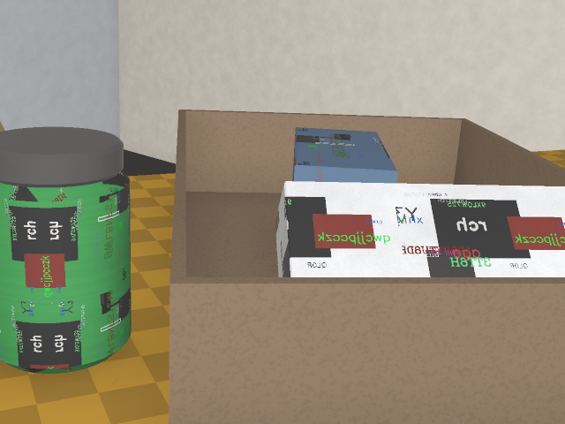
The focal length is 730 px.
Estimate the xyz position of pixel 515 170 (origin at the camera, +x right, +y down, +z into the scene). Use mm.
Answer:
(176, -32, 553)

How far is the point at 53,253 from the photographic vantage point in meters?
0.326

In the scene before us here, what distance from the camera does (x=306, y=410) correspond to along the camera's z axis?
297mm

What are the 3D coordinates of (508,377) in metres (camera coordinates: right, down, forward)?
(0.094, 0.069, 0.305)

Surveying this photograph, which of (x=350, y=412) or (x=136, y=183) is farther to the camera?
(x=136, y=183)

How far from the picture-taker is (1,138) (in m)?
0.342

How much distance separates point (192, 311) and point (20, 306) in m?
0.102

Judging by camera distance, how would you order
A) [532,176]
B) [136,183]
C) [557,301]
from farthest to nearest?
[136,183] → [532,176] → [557,301]

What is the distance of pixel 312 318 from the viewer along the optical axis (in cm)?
28.5

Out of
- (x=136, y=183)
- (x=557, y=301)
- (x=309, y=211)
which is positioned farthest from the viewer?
(x=136, y=183)

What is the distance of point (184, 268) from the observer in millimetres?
288

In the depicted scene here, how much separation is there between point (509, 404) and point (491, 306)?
0.047 m

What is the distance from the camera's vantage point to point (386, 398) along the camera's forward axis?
0.986ft

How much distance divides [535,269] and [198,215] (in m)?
0.299

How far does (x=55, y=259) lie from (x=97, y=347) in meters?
0.051

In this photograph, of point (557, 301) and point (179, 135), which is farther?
point (179, 135)

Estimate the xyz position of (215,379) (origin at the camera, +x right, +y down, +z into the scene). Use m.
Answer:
(-0.026, 0.066, 0.288)

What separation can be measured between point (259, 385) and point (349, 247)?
9.0cm

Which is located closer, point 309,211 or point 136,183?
point 309,211

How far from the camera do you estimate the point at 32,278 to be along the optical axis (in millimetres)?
328

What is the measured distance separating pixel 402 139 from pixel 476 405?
0.383m

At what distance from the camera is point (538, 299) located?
0.295 metres

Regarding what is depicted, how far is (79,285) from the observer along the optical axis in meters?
0.335
